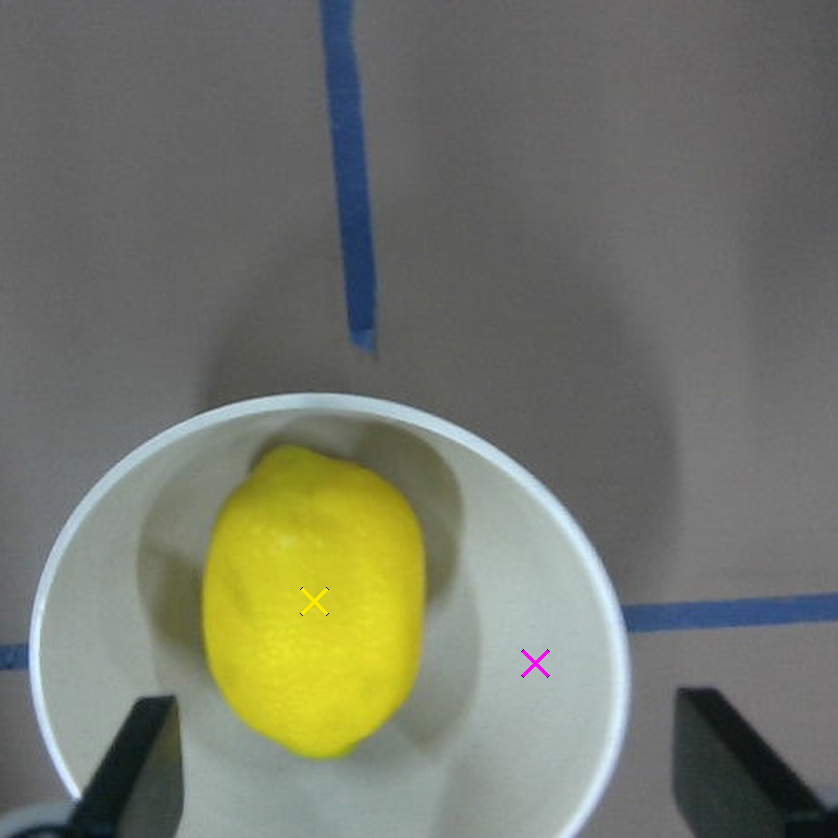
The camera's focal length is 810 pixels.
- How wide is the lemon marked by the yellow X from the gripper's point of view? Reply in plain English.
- I'd estimate 61 millimetres.
